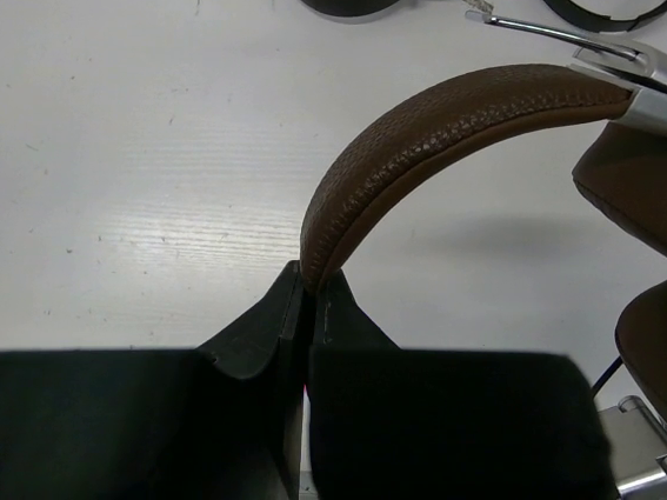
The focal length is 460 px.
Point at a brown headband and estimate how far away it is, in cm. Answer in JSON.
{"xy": [487, 106], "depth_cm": 9.8}
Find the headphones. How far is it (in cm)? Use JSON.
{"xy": [588, 22], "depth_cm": 37.6}
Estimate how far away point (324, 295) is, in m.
0.112
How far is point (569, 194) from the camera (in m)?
0.373
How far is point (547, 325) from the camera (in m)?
0.361
